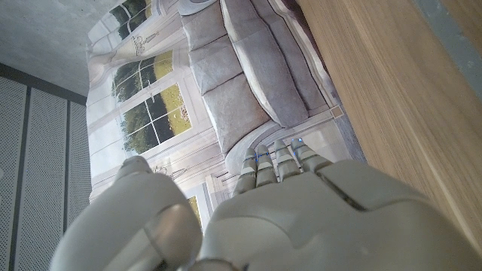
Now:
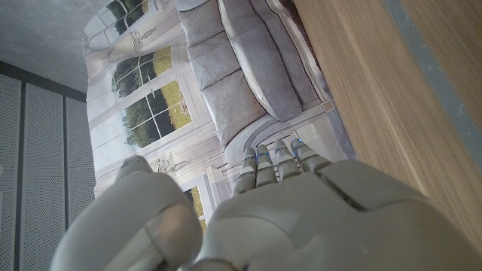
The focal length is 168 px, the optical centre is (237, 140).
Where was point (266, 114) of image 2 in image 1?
[269, 120]
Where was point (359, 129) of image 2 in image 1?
[373, 138]
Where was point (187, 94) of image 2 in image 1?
[187, 99]
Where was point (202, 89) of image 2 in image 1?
[202, 94]
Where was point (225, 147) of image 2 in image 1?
[226, 154]
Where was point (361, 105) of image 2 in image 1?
[376, 111]
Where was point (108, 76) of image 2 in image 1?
[109, 80]
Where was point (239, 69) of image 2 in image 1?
[241, 73]
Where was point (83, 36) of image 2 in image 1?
[87, 41]
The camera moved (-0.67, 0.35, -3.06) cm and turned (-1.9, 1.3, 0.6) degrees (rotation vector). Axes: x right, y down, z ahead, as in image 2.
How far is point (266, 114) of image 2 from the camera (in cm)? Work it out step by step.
Match in image 1: (269, 120)
Lens distortion: small
Corrected for the turn = (269, 120) rotated by (1.9, -1.3, -0.6) degrees = (265, 114)
Parallax in x = 265 - 266 = -1 px, too small to triangulate
Depth by eye ≈ 50.5 cm
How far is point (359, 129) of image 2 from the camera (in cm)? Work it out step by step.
Match in image 1: (373, 138)
Lens distortion: small
Corrected for the turn = (373, 138) rotated by (1.9, -1.3, -0.6) degrees = (367, 131)
Parallax in x = 367 - 359 = 8 px, too small to triangulate
Depth by eye ≈ 36.9 cm
